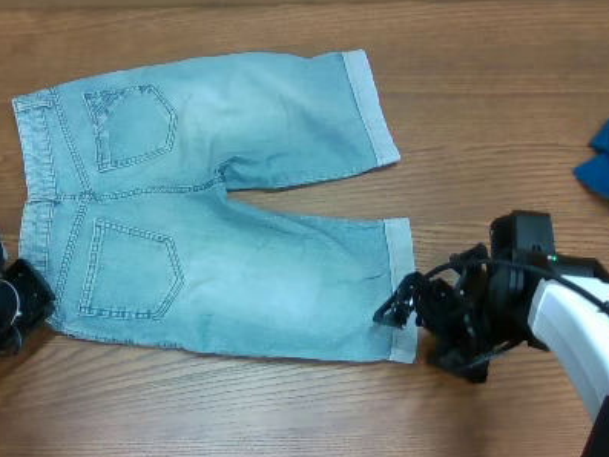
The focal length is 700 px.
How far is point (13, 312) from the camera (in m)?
0.78
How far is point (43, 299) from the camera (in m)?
0.80
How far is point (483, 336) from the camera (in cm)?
73.5
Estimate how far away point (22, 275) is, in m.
0.81
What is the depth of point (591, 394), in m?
0.51
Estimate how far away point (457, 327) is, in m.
0.76
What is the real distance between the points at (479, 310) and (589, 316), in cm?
19.3
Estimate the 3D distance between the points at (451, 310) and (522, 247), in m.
0.11
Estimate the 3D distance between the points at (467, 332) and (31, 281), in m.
0.49
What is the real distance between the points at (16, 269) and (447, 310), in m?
0.49
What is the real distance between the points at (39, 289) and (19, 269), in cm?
3.6
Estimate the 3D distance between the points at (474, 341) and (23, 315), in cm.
49.9
